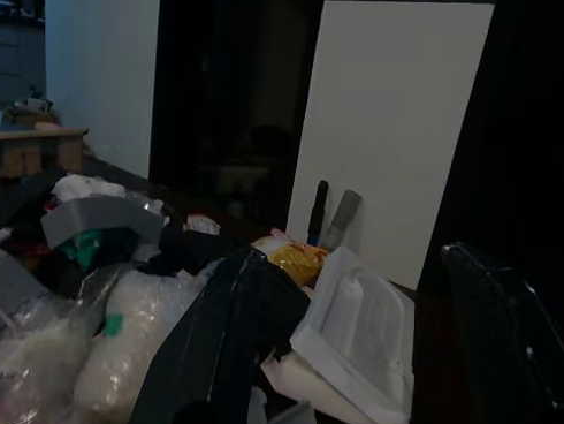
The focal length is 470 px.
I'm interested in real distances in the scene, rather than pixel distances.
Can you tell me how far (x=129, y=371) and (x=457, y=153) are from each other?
0.57 meters

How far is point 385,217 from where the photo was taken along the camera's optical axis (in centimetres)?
80.3

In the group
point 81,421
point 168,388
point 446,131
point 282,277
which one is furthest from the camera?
point 446,131

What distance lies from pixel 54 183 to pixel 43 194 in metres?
0.02

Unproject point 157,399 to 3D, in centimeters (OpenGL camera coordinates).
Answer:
(-1.8, -2.8, -7.1)

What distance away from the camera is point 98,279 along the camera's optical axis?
1.180 ft

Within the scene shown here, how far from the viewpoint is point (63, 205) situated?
0.39m

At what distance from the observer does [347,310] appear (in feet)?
1.45

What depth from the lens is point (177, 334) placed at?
0.08 meters

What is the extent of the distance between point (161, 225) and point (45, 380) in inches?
7.37

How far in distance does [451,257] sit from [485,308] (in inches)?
0.80

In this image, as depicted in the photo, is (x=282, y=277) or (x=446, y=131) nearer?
(x=282, y=277)

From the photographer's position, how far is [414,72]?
751mm

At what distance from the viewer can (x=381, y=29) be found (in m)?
0.79

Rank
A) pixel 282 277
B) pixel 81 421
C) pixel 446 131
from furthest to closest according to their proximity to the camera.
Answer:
pixel 446 131 → pixel 282 277 → pixel 81 421

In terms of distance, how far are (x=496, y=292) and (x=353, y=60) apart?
80.5cm

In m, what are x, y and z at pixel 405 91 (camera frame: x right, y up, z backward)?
(0.205, 0.199, -0.765)

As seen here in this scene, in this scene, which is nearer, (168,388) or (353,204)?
(168,388)

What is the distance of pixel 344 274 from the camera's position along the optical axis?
50.0 cm

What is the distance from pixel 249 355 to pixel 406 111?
2.410 ft

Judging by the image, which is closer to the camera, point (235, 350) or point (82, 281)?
point (235, 350)

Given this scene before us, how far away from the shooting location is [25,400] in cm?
29.8

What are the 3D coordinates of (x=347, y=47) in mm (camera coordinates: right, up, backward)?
(118, 296, -839)
